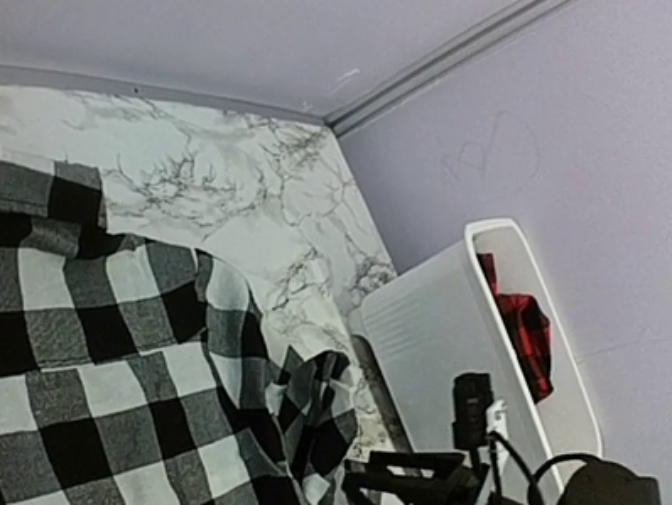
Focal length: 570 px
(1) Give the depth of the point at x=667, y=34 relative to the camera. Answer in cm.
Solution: Approximately 63.1 cm.
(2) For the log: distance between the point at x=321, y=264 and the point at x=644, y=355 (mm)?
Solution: Approximately 451 mm.
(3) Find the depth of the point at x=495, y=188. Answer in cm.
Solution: Approximately 77.1 cm.
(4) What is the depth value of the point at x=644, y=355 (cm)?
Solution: Approximately 68.3 cm.
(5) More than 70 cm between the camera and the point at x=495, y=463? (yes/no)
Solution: No.
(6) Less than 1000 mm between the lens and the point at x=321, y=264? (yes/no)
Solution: Yes.
